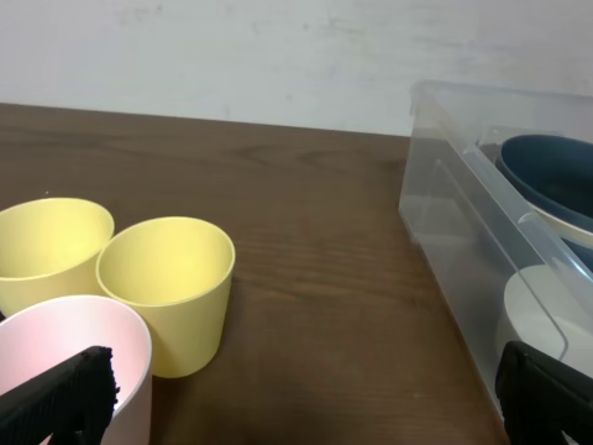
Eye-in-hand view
Of the point at (134, 203) and the point at (423, 329), the one with the larger depth is the point at (134, 203).
The depth of the point at (429, 328) is 0.320 metres.
The point at (404, 366) sits 0.289 metres from the camera.
distance from the point at (187, 146) to the point at (134, 203) is roughly 0.137 metres
